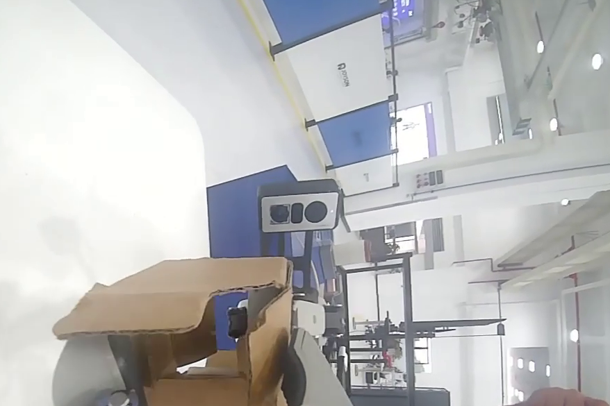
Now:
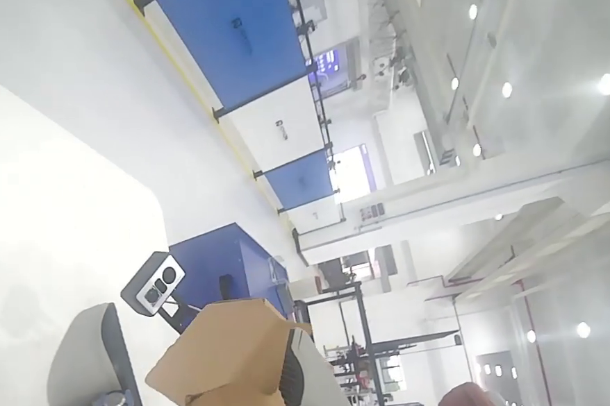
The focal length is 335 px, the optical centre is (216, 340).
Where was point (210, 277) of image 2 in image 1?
[250, 227]
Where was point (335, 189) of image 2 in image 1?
[394, 148]
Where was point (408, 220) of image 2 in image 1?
[466, 193]
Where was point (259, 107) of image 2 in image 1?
[321, 46]
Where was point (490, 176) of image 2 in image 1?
[565, 155]
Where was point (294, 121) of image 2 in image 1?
[358, 65]
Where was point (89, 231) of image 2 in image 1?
[118, 157]
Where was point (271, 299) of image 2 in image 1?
[314, 260]
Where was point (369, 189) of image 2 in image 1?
[429, 154]
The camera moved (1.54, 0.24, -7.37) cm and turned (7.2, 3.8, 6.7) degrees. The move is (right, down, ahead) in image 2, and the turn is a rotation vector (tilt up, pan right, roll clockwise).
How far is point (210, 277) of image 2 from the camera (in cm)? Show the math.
Match in image 1: (250, 227)
Lens distortion: small
Corrected for the turn = (250, 227) rotated by (-7.2, -3.8, -6.7) degrees = (216, 271)
Parallax in x = 216 - 210 = 6 px, too small to triangulate
Estimated depth ≈ 84.9 cm
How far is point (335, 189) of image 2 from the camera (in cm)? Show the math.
Match in image 1: (394, 148)
Lens distortion: too large to triangulate
Estimated depth ≈ 504.0 cm
